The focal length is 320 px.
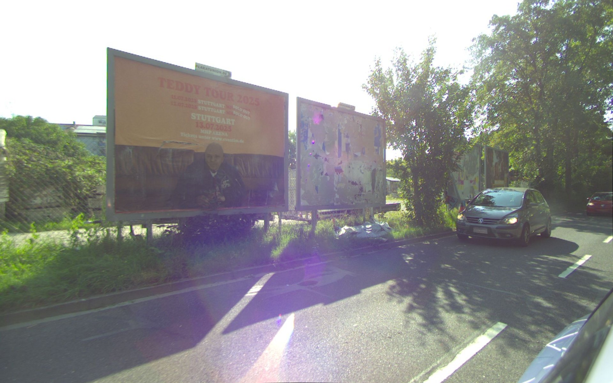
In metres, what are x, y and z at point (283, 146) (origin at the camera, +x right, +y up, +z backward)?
(-0.46, 0.94, -7.57)

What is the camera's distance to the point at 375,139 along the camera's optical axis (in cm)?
998

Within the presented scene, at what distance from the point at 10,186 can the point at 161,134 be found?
283 inches

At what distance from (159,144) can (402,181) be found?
7.85 metres

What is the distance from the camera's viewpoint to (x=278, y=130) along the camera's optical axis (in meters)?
7.47

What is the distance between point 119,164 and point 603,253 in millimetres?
10511

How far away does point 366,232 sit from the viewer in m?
8.51

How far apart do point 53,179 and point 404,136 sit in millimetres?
11657

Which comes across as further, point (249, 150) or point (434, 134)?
point (434, 134)

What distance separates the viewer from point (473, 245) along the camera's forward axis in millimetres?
8221

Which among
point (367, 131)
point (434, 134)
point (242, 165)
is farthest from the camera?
point (434, 134)

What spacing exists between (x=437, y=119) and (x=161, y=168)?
850cm

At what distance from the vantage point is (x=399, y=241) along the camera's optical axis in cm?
847

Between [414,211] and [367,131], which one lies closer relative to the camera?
[367,131]

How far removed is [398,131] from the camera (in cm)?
1087

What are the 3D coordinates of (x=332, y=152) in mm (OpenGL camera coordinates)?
(816, 938, -8658)

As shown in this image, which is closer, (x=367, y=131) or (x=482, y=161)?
(x=367, y=131)

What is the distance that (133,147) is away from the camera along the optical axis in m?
5.50

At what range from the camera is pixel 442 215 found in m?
12.3

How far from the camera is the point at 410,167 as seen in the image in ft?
38.7

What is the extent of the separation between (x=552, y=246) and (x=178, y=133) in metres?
9.57

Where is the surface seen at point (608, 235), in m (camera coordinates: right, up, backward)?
(10.01, -1.50, -10.38)

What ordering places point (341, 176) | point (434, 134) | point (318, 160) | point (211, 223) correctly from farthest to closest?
point (434, 134) → point (341, 176) → point (318, 160) → point (211, 223)
